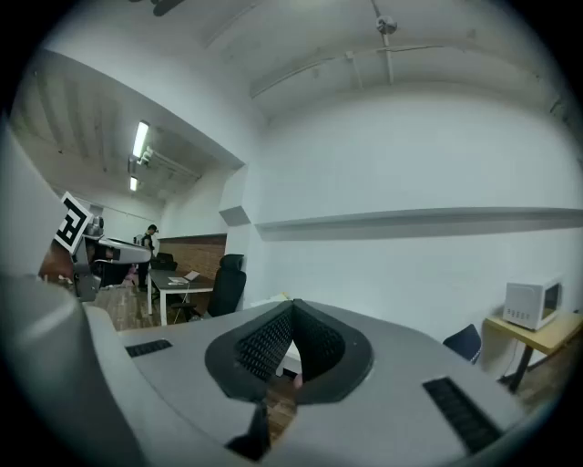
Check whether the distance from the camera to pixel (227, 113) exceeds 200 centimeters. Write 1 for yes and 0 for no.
0
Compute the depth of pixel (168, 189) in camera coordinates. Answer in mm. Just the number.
3396
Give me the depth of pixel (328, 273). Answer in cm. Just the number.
104.0
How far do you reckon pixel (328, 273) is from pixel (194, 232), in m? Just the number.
2.289
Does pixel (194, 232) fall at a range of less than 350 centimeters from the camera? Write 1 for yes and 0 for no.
1
